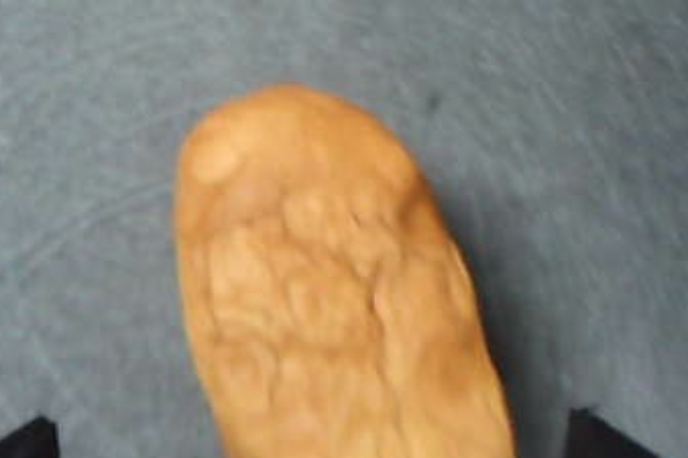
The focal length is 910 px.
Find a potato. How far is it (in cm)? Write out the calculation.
Location: (347, 338)
Endpoints: (206, 396), (479, 305)
Size in pixels = √((479 − 206)² + (396 − 305)²) = 288 px
Physical size ≈ 4.9 cm
Distance from the camera = focal length × physical size ÷ size in pixels = 910 × 4.9 ÷ 288 = 15.5 cm
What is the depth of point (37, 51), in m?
0.22
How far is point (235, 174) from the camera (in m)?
0.16
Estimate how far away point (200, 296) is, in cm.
15.8
